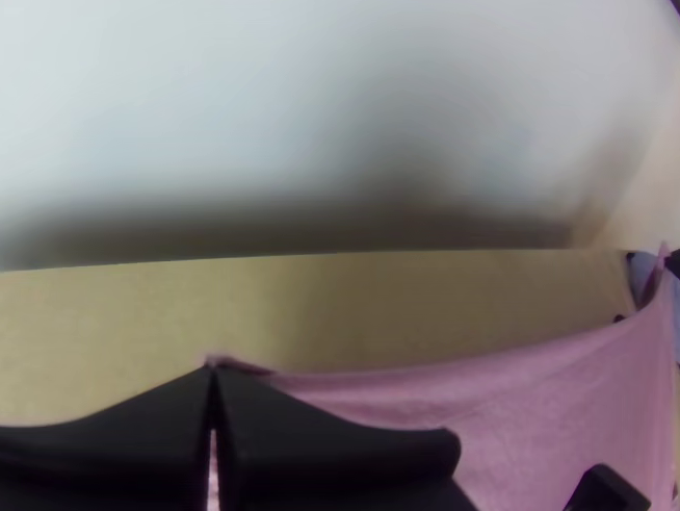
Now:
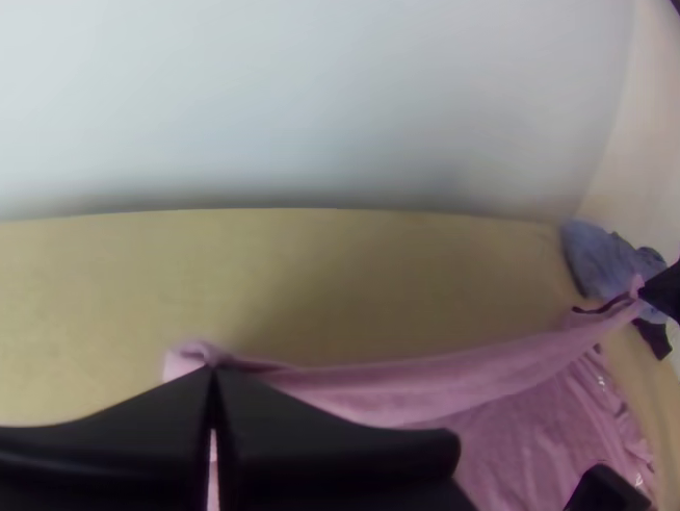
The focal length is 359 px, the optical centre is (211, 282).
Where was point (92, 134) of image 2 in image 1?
[55, 123]
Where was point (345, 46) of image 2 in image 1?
[418, 6]
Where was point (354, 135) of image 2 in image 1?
[418, 126]
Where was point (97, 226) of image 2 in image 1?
[57, 293]
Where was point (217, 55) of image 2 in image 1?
[240, 4]
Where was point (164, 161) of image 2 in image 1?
[160, 157]
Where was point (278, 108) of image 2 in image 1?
[324, 84]
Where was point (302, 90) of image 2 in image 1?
[358, 60]
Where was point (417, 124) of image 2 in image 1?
[490, 117]
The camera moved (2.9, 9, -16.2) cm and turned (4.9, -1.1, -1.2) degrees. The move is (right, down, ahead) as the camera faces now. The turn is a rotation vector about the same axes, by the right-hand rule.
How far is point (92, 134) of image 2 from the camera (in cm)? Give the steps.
Match in image 1: (55, 123)
Lens distortion: too large to triangulate
Depth by eye ≈ 53.4 cm
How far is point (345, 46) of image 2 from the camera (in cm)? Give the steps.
Match in image 1: (418, 6)
Lens distortion: too large to triangulate
Depth by eye ≈ 43.0 cm
